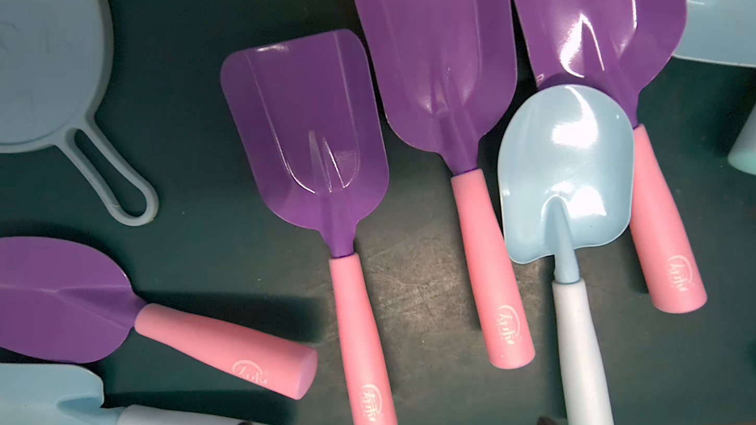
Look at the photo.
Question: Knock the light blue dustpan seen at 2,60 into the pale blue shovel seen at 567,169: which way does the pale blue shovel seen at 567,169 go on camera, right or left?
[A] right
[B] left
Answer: [A]

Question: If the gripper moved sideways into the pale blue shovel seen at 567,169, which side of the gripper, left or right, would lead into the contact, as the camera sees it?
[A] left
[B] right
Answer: [B]

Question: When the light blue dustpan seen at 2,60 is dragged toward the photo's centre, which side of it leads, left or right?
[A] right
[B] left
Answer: [A]

